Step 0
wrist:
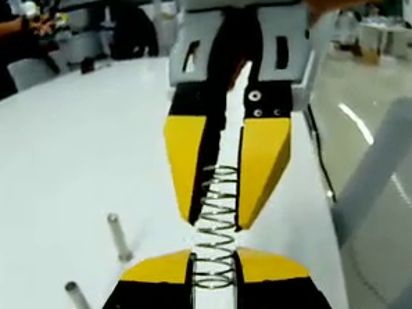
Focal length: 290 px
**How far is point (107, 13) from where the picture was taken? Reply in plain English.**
I'd estimate 11.2 feet.

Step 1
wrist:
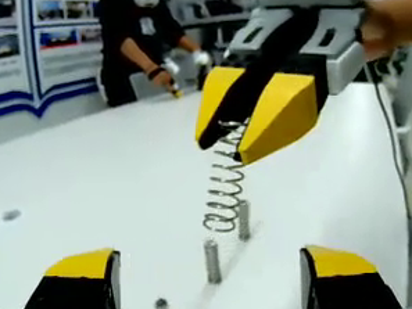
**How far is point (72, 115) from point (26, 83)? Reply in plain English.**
~1.7 feet

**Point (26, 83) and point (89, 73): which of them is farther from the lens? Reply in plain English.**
Point (89, 73) sits farther back.

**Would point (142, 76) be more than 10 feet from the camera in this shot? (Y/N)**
N.

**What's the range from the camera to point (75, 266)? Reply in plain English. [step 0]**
That's 0.9 feet.

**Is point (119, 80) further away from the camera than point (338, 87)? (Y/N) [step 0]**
N.

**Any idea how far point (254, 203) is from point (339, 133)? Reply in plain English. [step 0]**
Straight line: 8.3 feet.

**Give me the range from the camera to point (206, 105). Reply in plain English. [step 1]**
0.5 feet from the camera.

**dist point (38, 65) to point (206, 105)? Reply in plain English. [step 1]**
Approximately 7.7 feet.

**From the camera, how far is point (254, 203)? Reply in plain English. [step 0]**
The depth is 0.4 feet.

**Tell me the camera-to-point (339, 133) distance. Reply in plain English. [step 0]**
Looks like 7.8 feet.

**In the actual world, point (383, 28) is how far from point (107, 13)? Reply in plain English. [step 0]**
Somewhere around 14.0 feet.

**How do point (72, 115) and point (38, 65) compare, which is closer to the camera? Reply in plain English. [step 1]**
The nearer one is point (38, 65).

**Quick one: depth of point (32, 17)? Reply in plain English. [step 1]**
I'd estimate 6.0 feet.

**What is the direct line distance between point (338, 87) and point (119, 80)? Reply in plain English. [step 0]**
Looks like 10.4 feet.

